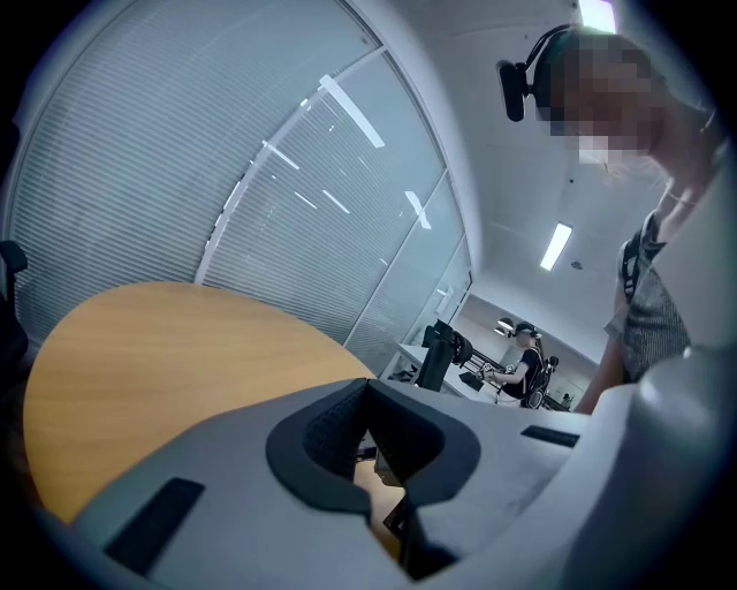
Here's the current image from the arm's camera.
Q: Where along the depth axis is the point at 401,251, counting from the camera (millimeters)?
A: The camera is 1402 mm from the point at 401,251.
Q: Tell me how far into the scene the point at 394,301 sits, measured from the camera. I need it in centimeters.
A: The camera is 167.8 cm from the point at 394,301.
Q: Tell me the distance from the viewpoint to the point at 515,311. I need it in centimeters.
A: Its depth is about 321.6 cm.
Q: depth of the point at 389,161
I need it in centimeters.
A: I'd say 93.7 cm.
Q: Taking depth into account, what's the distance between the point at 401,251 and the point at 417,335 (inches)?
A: Close to 62.8 in.
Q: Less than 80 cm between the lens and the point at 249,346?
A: yes
